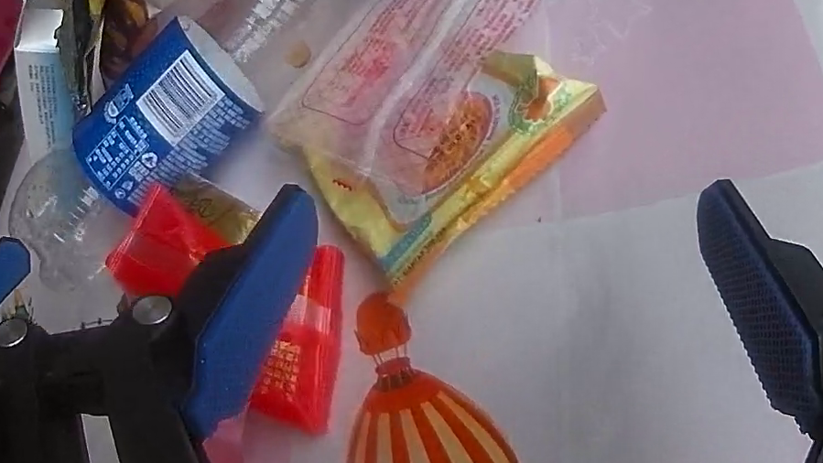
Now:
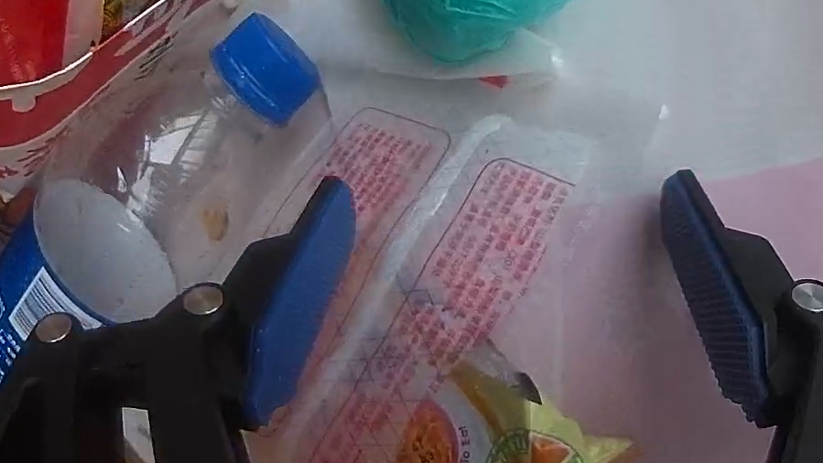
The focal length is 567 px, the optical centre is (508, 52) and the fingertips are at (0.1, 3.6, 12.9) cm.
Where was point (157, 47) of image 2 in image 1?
out of view
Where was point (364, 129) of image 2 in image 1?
out of view
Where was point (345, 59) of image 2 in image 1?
out of view
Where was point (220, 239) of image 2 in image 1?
[302, 64]
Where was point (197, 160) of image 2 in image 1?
out of view
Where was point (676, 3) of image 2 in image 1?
out of view
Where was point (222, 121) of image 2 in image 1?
out of view
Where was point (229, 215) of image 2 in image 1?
[310, 47]
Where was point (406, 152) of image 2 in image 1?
out of view
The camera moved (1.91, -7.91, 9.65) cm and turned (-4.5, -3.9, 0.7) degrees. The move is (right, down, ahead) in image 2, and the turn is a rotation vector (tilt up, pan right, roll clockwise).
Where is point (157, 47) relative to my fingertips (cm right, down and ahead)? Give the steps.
In image 1: out of view, so can't triangulate
Estimated depth ≈ 13.5 cm
Right of the camera ≈ -9.7 cm
Down from the camera ≈ -0.1 cm
From the fingertips = (right, down, depth) - fingertips = (-9.7, -0.1, 13.5) - (0.1, 3.6, 12.9) = (-9.8, -3.7, 0.6) cm
Between the fingers? no
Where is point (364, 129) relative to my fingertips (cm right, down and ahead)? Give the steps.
In image 1: out of view, so can't triangulate
Estimated depth ≈ 15.3 cm
Right of the camera = (x - centre x) · depth / focal length = (364 - 508) · 15.3 / 567 = -3.9 cm
Down from the camera = (y - centre y) · depth / focal length = (129 - 52) · 15.3 / 567 = 2.1 cm
From the fingertips = (right, down, depth) - fingertips = (-3.9, 2.1, 15.3) - (0.1, 3.6, 12.9) = (-4.0, -1.5, 2.4) cm
Between the fingers? no
